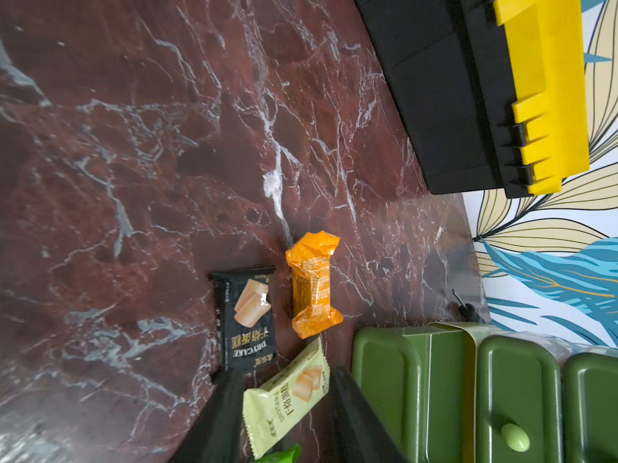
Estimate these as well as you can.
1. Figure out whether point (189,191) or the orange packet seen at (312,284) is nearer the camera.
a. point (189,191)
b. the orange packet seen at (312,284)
a.
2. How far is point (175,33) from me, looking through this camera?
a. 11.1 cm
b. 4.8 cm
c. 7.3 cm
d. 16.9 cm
d.
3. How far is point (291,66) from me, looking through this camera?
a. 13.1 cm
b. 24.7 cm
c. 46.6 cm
b.
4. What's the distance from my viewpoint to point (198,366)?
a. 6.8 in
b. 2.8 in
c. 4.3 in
a.
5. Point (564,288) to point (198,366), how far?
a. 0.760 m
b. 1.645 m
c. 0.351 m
a.
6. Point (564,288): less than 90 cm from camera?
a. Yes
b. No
a.
